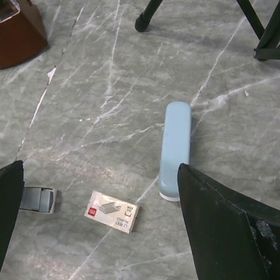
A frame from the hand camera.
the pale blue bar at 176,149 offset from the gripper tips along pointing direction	9 centimetres
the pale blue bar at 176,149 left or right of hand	right
